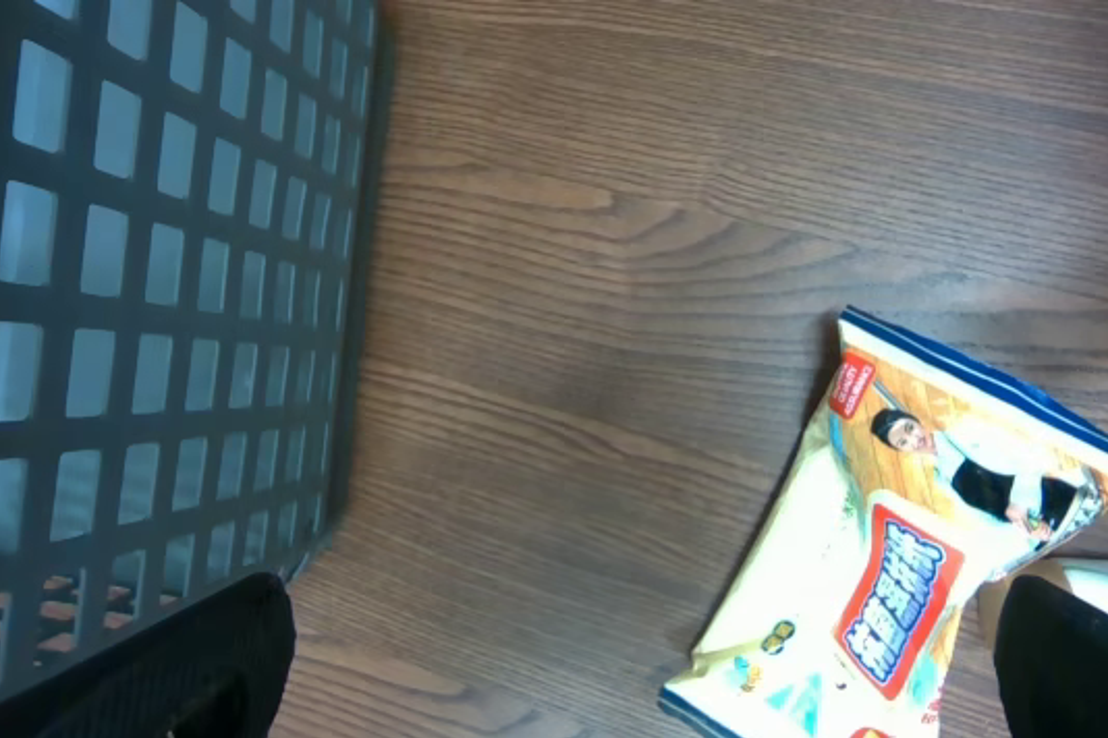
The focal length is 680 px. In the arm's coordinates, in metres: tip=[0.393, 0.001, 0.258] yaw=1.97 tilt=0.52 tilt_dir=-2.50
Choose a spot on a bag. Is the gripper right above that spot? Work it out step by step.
Bag: pixel (951, 475)
Where the gripper would land: (697, 460)
Gap right in the picture: about 0.108 m
Gap up in the picture: about 0.000 m
Picture right, in the arm's axes = (cos(yaw), sin(yaw)) = (cos(1.97), sin(1.97)) = (-0.389, 0.921)
Picture up, in the arm's axes = (-sin(yaw), cos(yaw)) = (-0.921, -0.389)
Move = gap right * picture right + gap up * picture up = 0.108 * (-0.389, 0.921) + 0.000 * (-0.921, -0.389) = (-0.042, 0.099) m
Target = tip + move = (0.393, 0.001) + (-0.042, 0.099) = (0.351, 0.100) m
Length of the move = sqrt((-0.042)^2 + 0.099^2) = 0.108 m
Lined up (within 0.02 m)? 0.108 >= 0.02, so no
